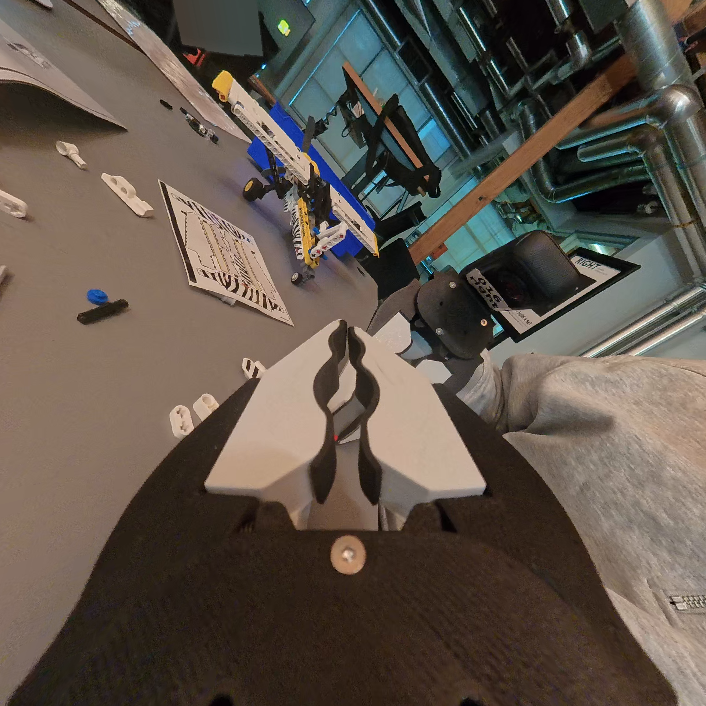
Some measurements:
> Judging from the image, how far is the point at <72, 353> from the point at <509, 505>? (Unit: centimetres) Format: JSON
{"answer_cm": 16.4}
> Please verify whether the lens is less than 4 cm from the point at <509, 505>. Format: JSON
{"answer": false}
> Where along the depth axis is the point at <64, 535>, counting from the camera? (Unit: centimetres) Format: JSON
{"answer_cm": 9.0}
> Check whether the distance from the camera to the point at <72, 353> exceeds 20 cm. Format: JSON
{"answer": false}
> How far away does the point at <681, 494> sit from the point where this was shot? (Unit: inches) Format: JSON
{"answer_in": 8.0}
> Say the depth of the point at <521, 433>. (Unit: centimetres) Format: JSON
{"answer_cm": 33.4}
